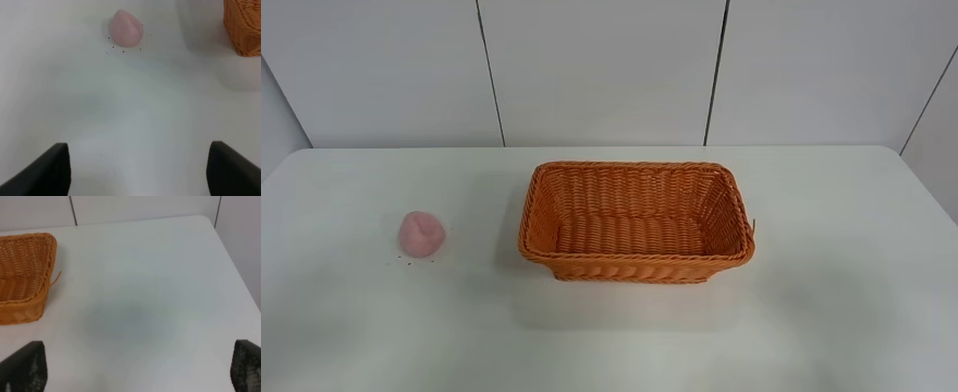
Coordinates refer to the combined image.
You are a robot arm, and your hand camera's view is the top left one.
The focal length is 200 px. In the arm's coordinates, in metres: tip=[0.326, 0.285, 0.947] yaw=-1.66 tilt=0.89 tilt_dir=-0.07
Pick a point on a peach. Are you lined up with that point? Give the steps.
Peach: pixel (127, 28)
Spot straight below the gripper: (131, 188)
Error right in the picture ≈ -0.012 m
Error up in the picture ≈ 0.324 m
Picture right, in the arm's axes = (cos(yaw), sin(yaw)) = (cos(-1.66), sin(-1.66)) = (-0.089, -0.996)
Picture up, in the arm's axes = (-sin(yaw), cos(yaw)) = (0.996, -0.089)
Move = error right * picture right + error up * picture up = -0.012 * (-0.089, -0.996) + 0.324 * (0.996, -0.089) = (0.324, -0.017) m
New position = tip + move = (0.326, 0.285) + (0.324, -0.017) = (0.650, 0.268) m
Length of the move = sqrt(0.324^2 + (-0.017)^2) = 0.324 m
Lined up (within 0.02 m)? 0.324 >= 0.02, so no
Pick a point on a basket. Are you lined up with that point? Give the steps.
Basket: pixel (245, 28)
Spot straight below the gripper: (131, 188)
Error right in the picture ≈ 0.207 m
Error up in the picture ≈ 0.260 m
Picture right, in the arm's axes = (cos(yaw), sin(yaw)) = (cos(-1.66), sin(-1.66)) = (-0.089, -0.996)
Picture up, in the arm's axes = (-sin(yaw), cos(yaw)) = (0.996, -0.089)
Move = error right * picture right + error up * picture up = 0.207 * (-0.089, -0.996) + 0.260 * (0.996, -0.089) = (0.241, -0.229) m
New position = tip + move = (0.326, 0.285) + (0.241, -0.229) = (0.567, 0.056) m
Length of the move = sqrt(0.241^2 + (-0.229)^2) = 0.332 m
Lined up (within 0.02 m)? 0.332 >= 0.02, so no
